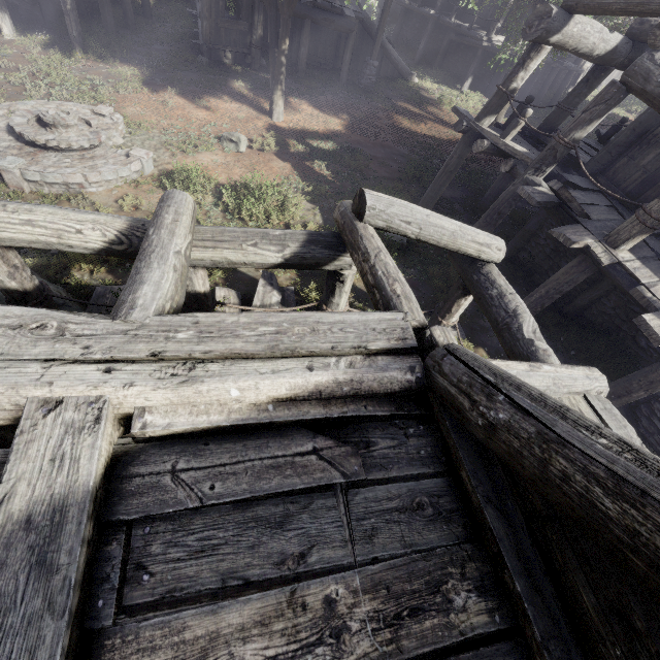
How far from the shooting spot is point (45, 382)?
71.5 inches

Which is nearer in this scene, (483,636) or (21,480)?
(21,480)

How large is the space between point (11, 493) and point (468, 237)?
5.01 metres

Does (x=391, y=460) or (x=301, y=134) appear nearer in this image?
(x=391, y=460)

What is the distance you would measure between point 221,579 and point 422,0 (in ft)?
100

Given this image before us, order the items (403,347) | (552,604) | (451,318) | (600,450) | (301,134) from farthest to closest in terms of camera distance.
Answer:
(301,134), (451,318), (403,347), (552,604), (600,450)

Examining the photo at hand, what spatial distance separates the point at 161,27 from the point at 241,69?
5.62 meters

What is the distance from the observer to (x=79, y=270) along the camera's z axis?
6691 millimetres

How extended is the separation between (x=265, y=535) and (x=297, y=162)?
1158 centimetres

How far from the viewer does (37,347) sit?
6.41 ft

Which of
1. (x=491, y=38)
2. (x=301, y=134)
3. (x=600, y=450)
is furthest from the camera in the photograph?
(x=491, y=38)

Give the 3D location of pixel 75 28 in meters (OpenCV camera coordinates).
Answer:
(-9.47, -11.24, 12.30)

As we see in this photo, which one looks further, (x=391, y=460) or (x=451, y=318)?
(x=451, y=318)

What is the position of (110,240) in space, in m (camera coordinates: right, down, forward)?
(-2.58, -1.05, 3.88)

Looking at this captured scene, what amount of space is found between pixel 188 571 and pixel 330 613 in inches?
29.2

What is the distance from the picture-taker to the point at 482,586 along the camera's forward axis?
6.15 ft

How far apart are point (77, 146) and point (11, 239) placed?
6368 millimetres

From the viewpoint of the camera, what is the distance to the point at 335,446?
2.15 m

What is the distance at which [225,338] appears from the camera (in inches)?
90.4

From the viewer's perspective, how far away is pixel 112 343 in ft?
6.82

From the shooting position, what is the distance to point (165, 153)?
9938mm

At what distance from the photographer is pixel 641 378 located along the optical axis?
19.0ft

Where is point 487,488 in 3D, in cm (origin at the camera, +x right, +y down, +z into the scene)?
(98, 99, 206)
